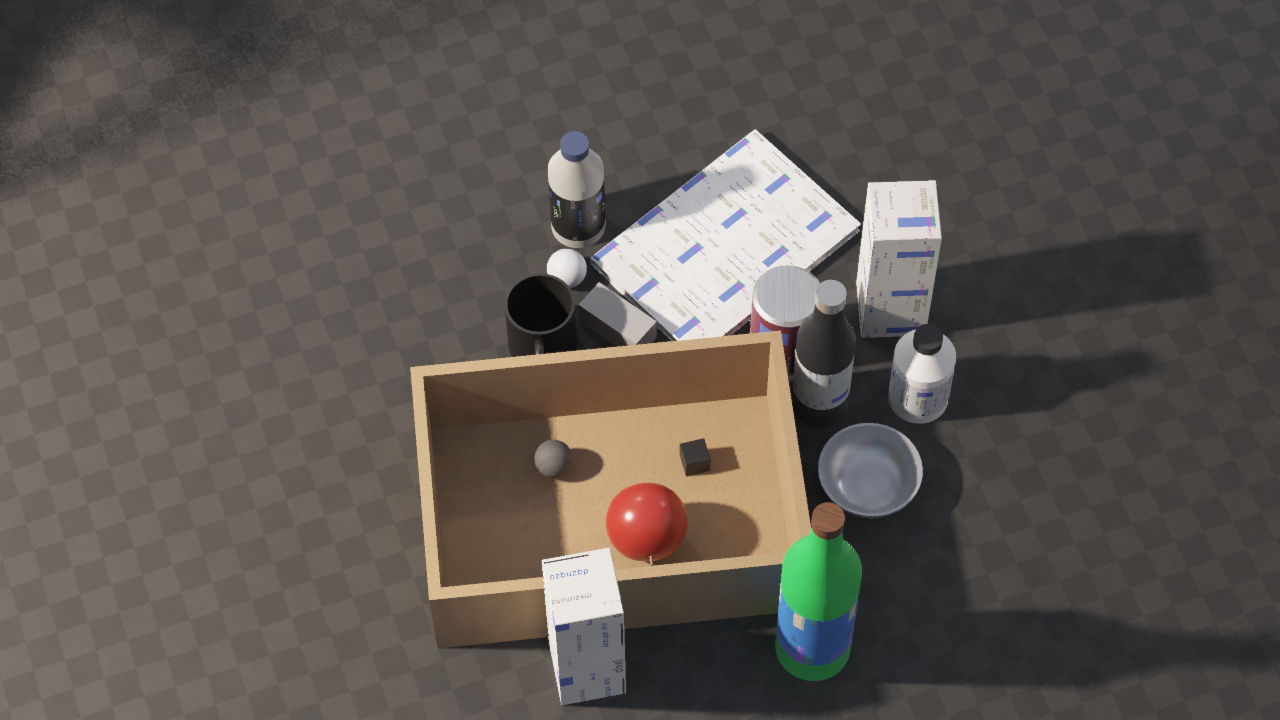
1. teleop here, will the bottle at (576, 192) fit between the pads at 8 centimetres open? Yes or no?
Yes
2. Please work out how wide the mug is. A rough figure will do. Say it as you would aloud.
Seven centimetres
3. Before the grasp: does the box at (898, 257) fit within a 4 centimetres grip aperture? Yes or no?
No
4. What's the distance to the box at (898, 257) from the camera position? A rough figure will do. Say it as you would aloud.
Two hundred eighty-nine centimetres
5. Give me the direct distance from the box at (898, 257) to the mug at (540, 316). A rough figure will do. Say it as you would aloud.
Forty-one centimetres
